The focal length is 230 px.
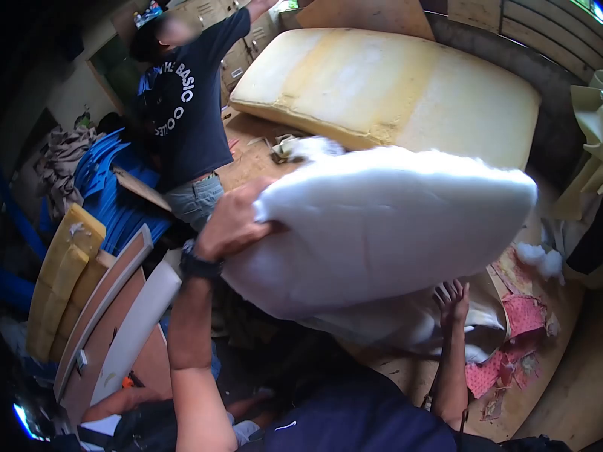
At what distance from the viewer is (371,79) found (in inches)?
32.22

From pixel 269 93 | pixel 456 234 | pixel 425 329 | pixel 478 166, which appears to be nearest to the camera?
pixel 478 166

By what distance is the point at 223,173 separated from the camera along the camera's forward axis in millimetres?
1188

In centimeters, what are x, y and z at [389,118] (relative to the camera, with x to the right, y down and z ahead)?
(32.0, -41.2, 75.9)

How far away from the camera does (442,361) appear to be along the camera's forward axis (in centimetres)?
41.2

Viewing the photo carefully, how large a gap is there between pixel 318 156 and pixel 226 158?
0.74 m

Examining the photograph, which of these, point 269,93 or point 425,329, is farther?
point 269,93

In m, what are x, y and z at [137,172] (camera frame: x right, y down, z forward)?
(-1.897, -0.630, 2.124)

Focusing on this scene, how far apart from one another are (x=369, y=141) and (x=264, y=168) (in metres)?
0.52

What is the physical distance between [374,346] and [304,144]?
1.845 feet

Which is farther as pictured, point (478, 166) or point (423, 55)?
point (423, 55)

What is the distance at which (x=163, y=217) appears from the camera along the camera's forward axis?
1748 millimetres

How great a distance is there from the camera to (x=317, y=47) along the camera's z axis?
104.8 centimetres

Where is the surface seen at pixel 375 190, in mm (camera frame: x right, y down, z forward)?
(90, -45, 271)

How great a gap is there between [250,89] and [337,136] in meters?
0.76

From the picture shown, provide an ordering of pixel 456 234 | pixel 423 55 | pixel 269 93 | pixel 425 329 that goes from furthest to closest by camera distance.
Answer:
pixel 269 93 > pixel 423 55 > pixel 425 329 > pixel 456 234

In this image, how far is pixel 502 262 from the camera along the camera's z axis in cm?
57.7

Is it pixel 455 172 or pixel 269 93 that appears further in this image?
pixel 269 93

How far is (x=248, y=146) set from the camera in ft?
4.07

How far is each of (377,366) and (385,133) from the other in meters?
0.79

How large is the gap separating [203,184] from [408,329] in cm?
86.8

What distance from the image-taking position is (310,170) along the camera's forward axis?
31.4 cm

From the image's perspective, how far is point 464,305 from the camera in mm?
443
